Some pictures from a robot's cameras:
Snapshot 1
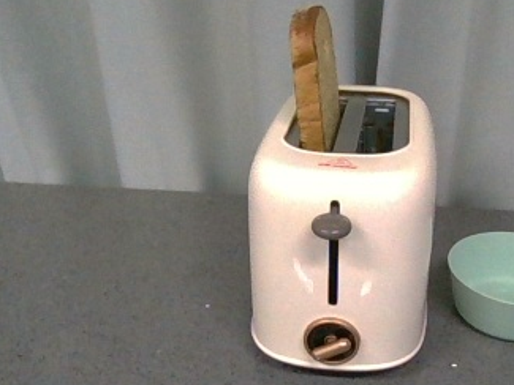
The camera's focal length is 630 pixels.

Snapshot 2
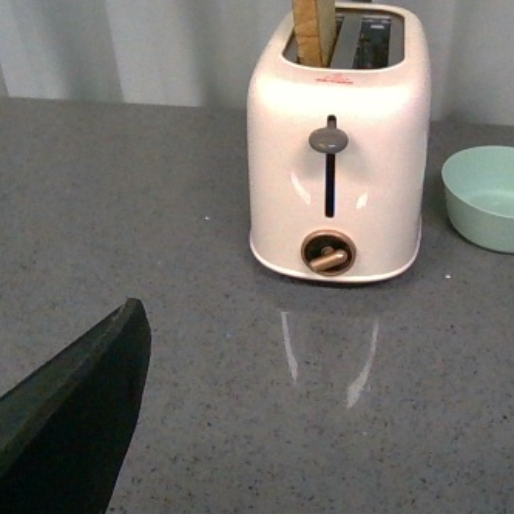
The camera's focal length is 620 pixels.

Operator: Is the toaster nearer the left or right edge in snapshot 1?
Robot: right
